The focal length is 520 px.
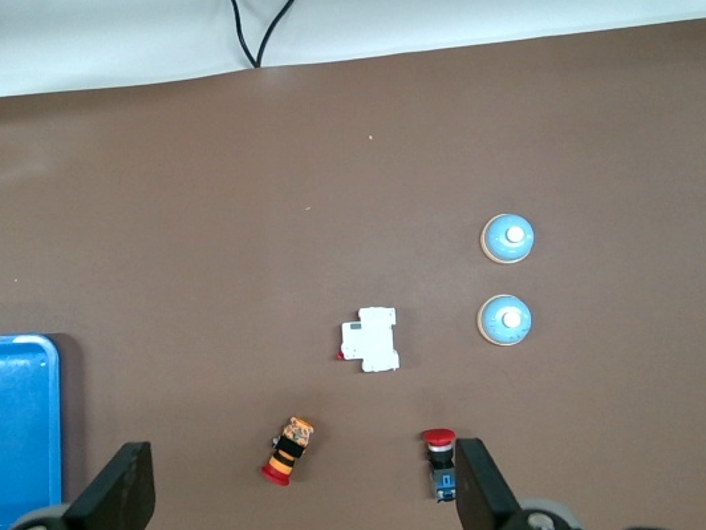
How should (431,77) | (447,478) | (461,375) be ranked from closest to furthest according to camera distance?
(447,478)
(461,375)
(431,77)

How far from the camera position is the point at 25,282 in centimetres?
67.1

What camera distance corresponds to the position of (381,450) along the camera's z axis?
2.116ft

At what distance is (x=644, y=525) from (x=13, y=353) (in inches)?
32.36

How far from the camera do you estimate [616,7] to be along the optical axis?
0.709 metres

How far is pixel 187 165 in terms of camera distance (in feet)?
2.256

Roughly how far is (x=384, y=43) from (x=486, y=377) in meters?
0.469

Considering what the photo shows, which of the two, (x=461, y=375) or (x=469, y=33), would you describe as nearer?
(x=461, y=375)

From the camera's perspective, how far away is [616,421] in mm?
646

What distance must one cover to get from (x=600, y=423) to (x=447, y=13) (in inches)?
22.70

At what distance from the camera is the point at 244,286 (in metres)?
0.669

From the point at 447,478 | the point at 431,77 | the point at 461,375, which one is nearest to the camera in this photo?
the point at 447,478

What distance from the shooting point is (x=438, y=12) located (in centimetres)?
71.1

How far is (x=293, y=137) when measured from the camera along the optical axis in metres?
0.691

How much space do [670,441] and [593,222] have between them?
28.7cm

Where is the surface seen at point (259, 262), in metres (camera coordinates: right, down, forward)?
(-0.123, -0.004, 0.673)

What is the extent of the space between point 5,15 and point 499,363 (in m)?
0.842

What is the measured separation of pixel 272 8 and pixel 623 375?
0.676 m

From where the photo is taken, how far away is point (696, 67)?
695 millimetres

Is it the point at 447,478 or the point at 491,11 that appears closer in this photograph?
the point at 447,478

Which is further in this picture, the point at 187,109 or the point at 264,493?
the point at 187,109

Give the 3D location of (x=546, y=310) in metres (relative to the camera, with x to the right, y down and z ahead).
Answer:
(0.246, 0.058, 0.663)

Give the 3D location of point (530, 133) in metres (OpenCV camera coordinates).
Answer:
(0.236, -0.175, 0.689)
